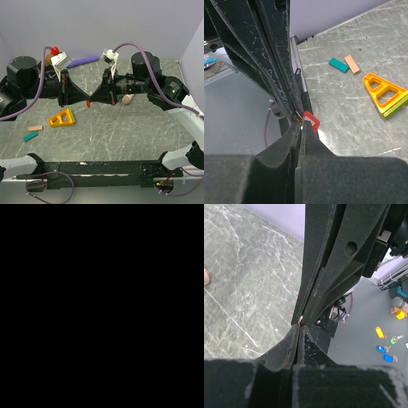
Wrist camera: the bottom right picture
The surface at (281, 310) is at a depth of 64.0 centimeters.
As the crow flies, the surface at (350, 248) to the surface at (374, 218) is 2.3 centimeters.
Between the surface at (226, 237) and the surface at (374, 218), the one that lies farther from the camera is the surface at (226, 237).
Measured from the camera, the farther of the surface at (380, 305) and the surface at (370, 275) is the surface at (380, 305).
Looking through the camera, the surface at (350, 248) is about 12.1 centimeters away.
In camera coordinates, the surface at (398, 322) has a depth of 84.3 centimeters.
